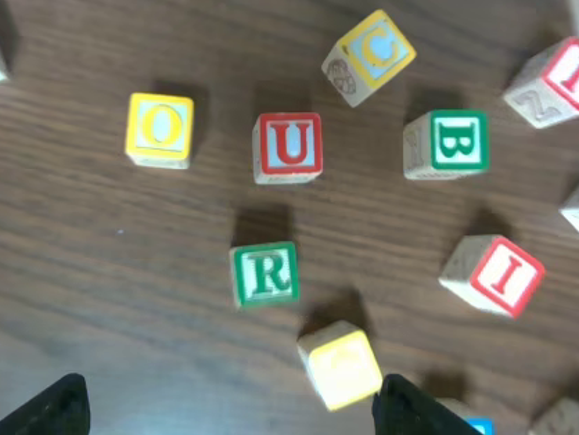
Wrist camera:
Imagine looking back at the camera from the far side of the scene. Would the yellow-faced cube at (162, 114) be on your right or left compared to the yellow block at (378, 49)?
right
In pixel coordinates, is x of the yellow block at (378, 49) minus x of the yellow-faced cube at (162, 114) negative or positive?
positive
